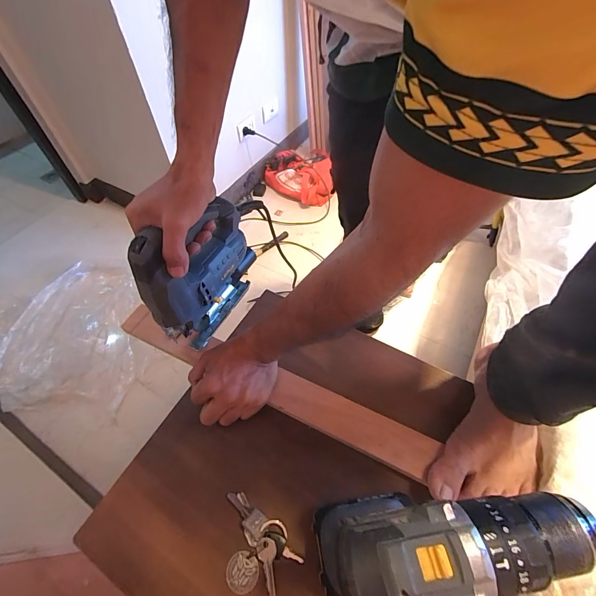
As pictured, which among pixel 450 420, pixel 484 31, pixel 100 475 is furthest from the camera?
pixel 100 475

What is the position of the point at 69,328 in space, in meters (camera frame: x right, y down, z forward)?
(-0.799, 0.106, 1.068)

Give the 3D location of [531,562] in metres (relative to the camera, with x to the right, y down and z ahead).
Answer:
(0.128, 0.145, 0.174)

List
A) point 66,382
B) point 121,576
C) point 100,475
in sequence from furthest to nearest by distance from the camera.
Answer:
1. point 66,382
2. point 100,475
3. point 121,576

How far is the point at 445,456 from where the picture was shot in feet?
1.21

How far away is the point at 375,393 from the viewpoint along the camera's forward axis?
44.5 centimetres

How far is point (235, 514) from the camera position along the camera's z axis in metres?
0.36

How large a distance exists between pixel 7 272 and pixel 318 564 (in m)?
1.66

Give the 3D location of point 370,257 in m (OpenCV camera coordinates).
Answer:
(0.052, -0.029, 0.226)

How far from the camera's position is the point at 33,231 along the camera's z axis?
1.51m

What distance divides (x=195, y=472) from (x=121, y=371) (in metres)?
0.76

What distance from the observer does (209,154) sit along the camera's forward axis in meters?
0.34

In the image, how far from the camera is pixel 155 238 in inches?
13.02

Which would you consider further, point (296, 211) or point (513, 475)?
point (296, 211)

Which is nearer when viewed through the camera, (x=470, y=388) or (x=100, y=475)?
(x=470, y=388)

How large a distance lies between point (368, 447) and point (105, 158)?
1506mm

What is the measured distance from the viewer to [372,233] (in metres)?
0.22

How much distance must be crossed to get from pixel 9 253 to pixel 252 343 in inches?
64.92

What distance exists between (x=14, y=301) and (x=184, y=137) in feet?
4.39

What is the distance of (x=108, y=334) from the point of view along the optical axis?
1027 millimetres

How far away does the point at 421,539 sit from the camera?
18.0cm

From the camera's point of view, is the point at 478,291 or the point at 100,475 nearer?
the point at 100,475

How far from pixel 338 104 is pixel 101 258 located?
130.6cm
